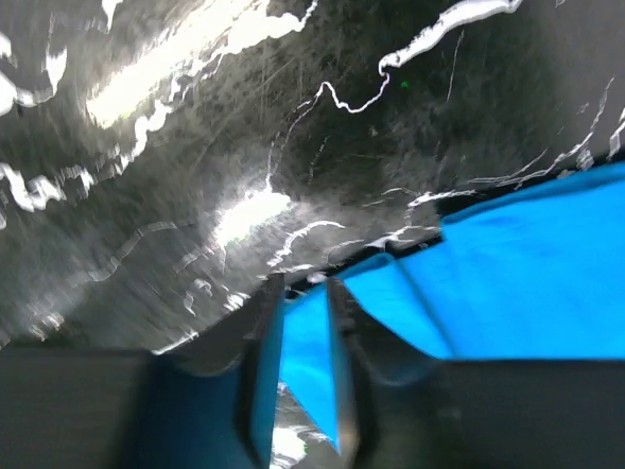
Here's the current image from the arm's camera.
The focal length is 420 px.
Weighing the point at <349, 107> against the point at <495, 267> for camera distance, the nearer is the point at <349, 107>.
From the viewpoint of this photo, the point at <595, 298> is 0.194 metres away.
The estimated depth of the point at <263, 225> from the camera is 0.187 metres.
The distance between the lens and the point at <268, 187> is 0.178 metres.
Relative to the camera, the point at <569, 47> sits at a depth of 0.149 metres.
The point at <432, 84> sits 0.156 metres from the camera.
